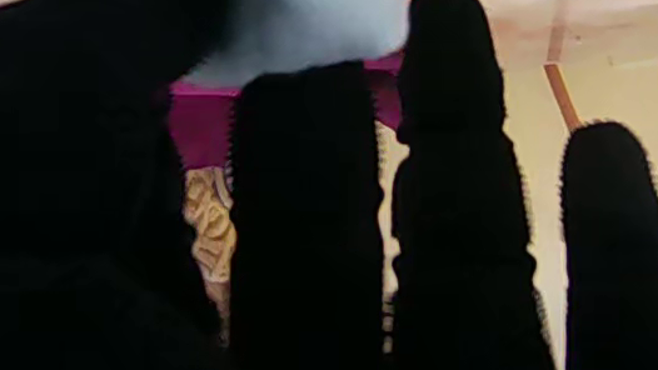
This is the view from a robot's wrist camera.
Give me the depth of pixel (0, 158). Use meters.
0.062 m
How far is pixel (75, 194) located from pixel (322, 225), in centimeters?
5.4 cm
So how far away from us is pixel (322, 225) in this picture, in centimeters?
11.4 cm
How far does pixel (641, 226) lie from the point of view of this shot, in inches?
5.4 in
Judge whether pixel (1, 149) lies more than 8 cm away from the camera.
no
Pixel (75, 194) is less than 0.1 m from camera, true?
yes
